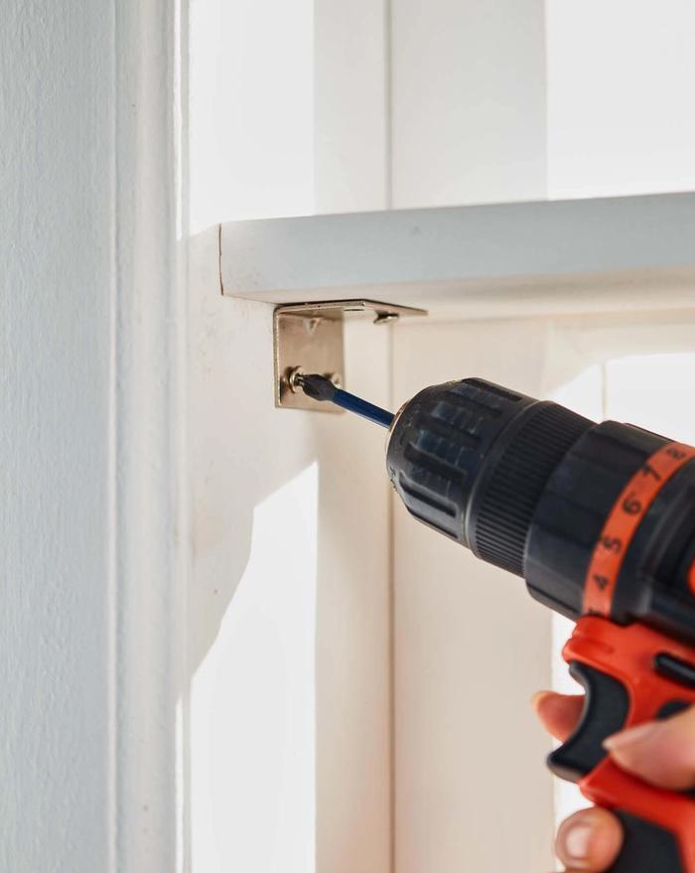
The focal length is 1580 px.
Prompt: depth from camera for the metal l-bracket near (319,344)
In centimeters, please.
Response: 57.6 centimeters

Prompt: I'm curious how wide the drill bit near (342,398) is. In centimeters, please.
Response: 0.5 centimeters

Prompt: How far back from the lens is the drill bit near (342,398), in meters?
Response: 0.551 meters

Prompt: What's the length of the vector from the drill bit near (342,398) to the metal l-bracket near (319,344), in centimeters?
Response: 3.3 centimeters

